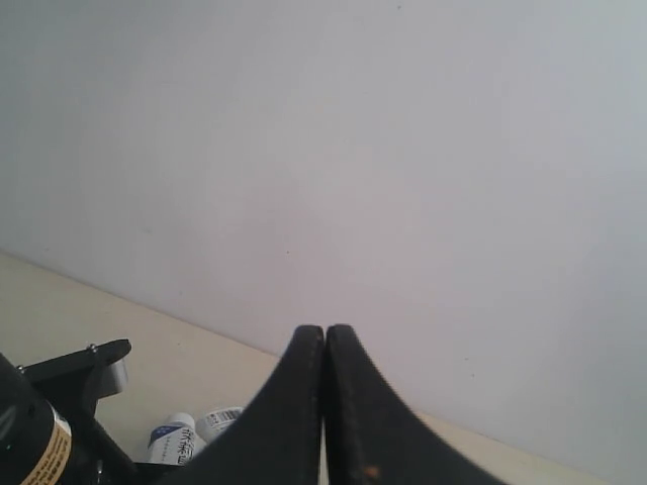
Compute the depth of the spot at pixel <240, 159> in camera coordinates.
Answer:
I'd say 73.0 centimetres.
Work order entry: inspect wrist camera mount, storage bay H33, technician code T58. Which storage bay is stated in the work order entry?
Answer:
The stated storage bay is H33.
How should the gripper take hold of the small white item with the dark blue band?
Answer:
Grasp it gently by its sides.
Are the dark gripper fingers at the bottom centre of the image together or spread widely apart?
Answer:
Close together.
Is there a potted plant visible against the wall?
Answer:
No, there is not.
